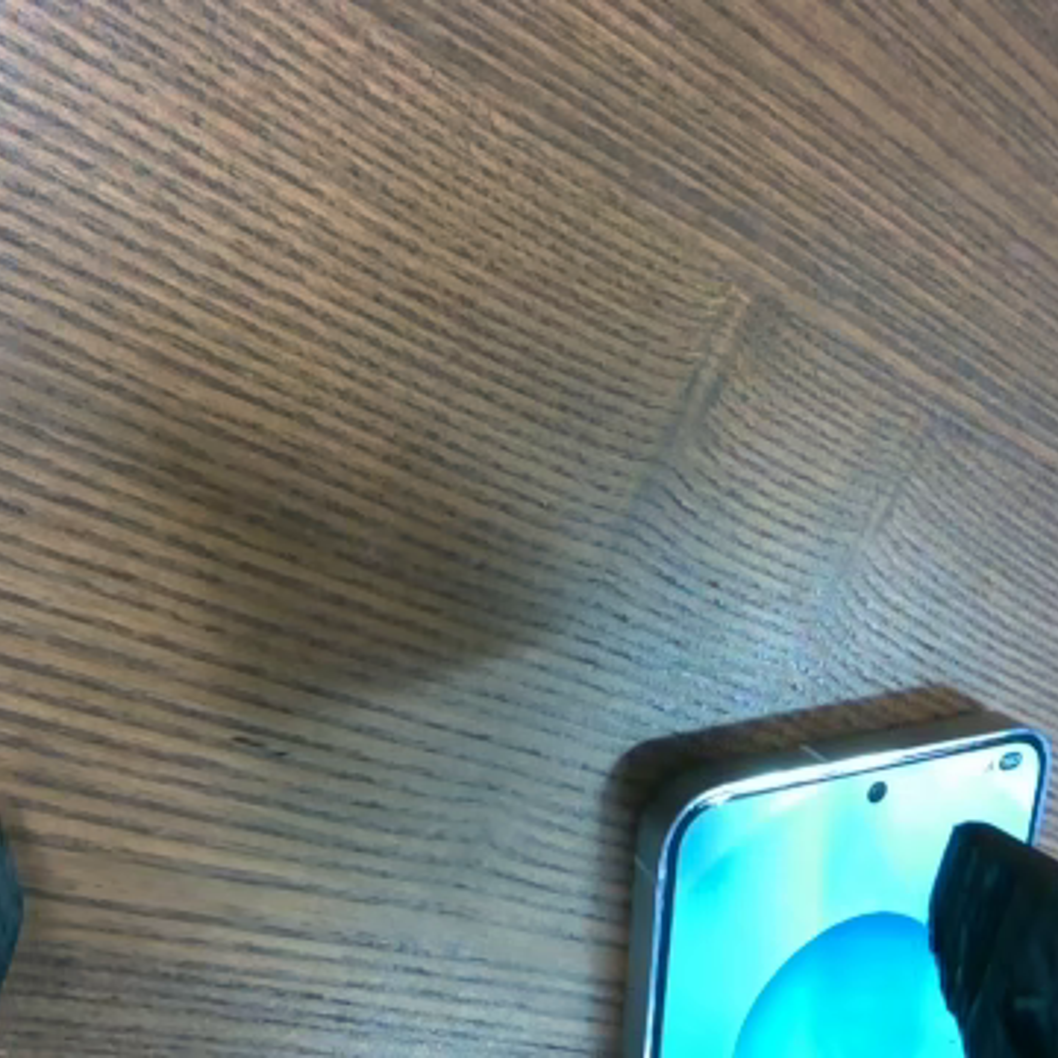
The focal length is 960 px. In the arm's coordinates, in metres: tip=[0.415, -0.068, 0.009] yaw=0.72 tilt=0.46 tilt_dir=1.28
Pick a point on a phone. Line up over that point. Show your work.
Phone: pixel (792, 841)
Where the gripper would land: (410, 772)
Offset right in the image: about 0.051 m
Offset up in the image: about -0.016 m
Image right, in the arm's axes = (cos(yaw), sin(yaw)) = (cos(0.72), sin(0.72)) = (0.752, 0.659)
Image up, in the arm's axes = (-sin(yaw), cos(yaw)) = (-0.659, 0.752)
Move = offset right * image right + offset up * image up = 0.051 * (0.752, 0.659) + (-0.016) * (-0.659, 0.752) = (0.049, 0.022) m
Goal = tip + move = (0.415, -0.068) + (0.049, 0.022) = (0.464, -0.046) m
Distance to move = sqrt(0.049^2 + 0.022^2) = 0.054 m
Already lined up (within 0.02 m)? 0.054 >= 0.02, so no
